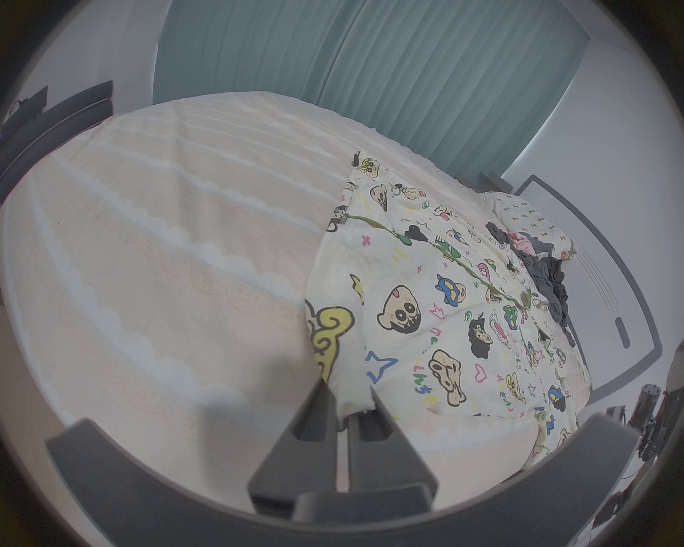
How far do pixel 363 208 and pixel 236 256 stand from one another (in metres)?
0.15

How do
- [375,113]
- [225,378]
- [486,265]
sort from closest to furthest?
[225,378] < [486,265] < [375,113]

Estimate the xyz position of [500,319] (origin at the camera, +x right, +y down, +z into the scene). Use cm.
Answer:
(23.6, 6.8, 21.6)

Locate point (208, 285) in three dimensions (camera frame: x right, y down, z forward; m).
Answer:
(-0.086, 0.008, 0.104)

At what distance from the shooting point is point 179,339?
0.257 ft

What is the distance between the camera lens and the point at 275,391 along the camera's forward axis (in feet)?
0.28

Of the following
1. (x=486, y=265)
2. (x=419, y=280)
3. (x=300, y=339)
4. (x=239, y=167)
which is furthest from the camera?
(x=486, y=265)

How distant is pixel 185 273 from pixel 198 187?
11.2 centimetres

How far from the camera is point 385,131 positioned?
116.6cm

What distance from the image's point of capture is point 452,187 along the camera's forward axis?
2.386ft

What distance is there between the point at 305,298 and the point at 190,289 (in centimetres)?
7.6

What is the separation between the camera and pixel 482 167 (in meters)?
1.30

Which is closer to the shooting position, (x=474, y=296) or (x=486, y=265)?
(x=474, y=296)

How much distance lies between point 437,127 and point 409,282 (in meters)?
1.61

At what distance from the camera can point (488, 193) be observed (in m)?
1.02

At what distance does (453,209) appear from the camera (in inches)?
18.43

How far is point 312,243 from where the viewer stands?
163mm

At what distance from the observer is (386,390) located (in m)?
0.10

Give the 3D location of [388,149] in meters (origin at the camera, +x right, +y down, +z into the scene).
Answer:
(0.178, -0.463, 0.600)

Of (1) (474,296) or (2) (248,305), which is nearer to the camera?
(2) (248,305)

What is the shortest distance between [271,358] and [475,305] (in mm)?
237

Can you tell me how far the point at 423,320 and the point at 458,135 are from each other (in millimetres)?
1731

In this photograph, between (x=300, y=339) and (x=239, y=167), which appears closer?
(x=300, y=339)
